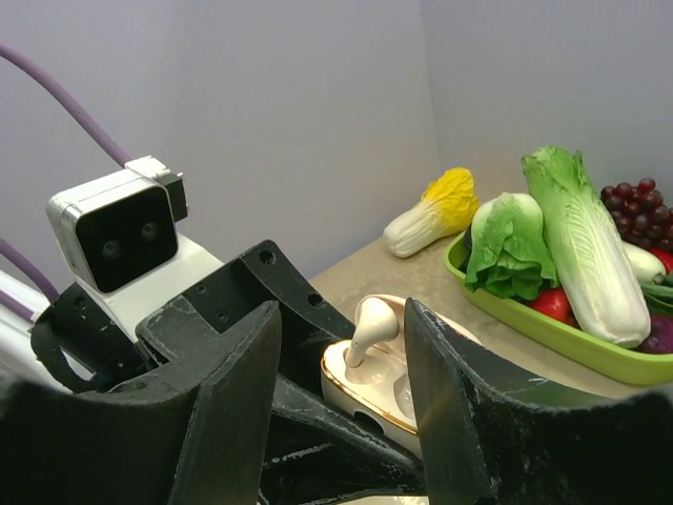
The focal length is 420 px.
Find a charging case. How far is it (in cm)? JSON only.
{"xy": [372, 391], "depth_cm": 14.1}
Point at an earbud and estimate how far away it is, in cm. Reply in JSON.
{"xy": [376, 325], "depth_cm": 14.2}
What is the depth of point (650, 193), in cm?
55.4
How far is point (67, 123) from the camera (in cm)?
57.7
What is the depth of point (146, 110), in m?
0.618
